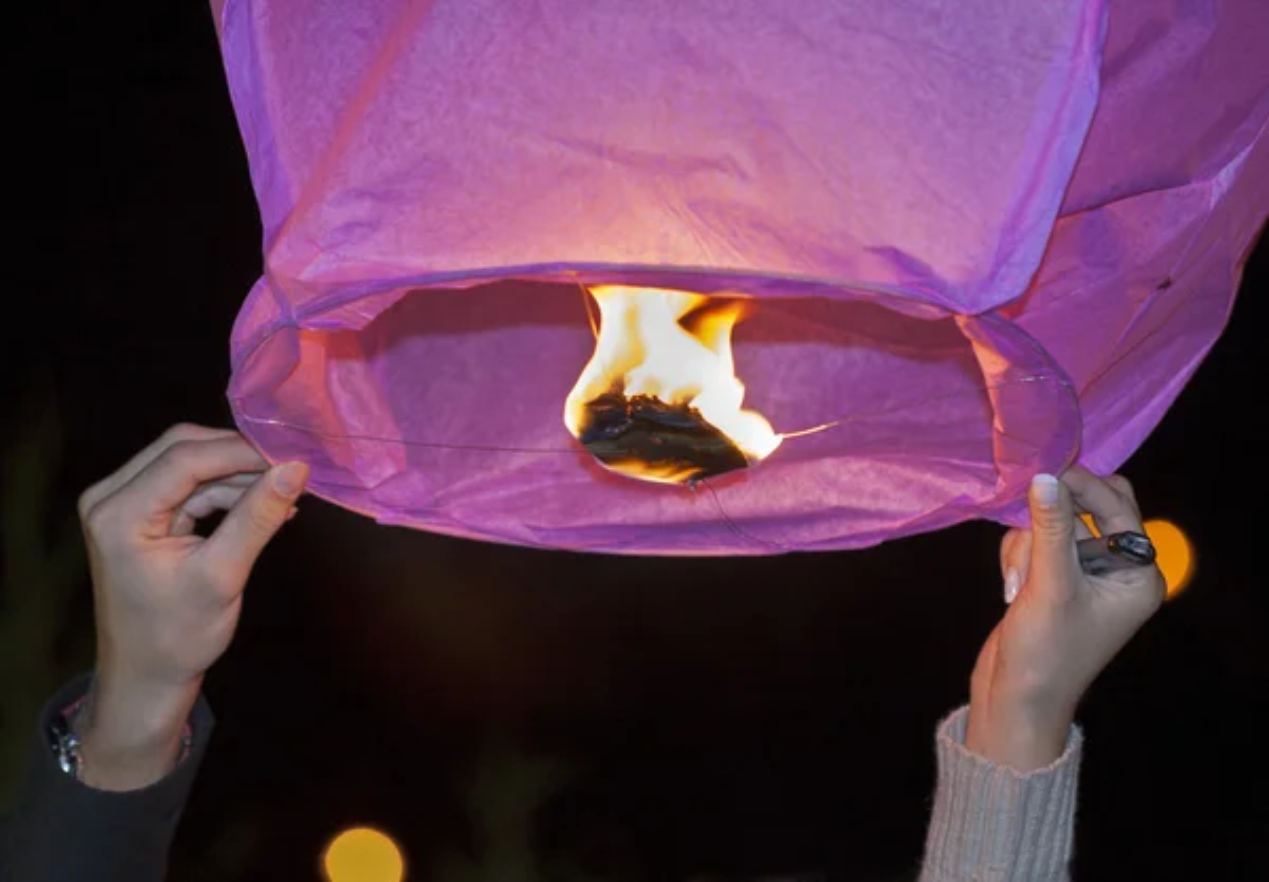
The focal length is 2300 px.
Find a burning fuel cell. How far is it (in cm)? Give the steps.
Location: (667, 388)
Edge pixels: (618, 286), (707, 476)
Apparent size = sqrt((707 - 618)**2 + (476 - 286)**2) = 210 px
True size ~ 12.0 cm
Distance = focal length * true size / apparent size = 2300 * 12.0 / 210 = 131.4 cm
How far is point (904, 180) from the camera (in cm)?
114.0
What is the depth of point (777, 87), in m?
1.140
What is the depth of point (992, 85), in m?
1.140
